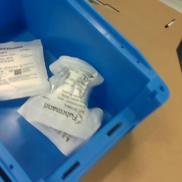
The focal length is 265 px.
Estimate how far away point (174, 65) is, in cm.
39.3
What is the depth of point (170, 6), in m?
0.48
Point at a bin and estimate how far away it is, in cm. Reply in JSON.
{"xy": [141, 75], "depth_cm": 24.0}
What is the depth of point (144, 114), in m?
0.27
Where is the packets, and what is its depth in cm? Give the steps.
Position in the image: (63, 100)
Edge pixels: (52, 127), (94, 68)
Size in the image = sqrt((94 - 52)**2 + (127 - 68)**2) = 72 px
True size ~ 7.9 cm
Distance = focal length * true size / size in the image = 265 * 7.9 / 72 = 29.1 cm
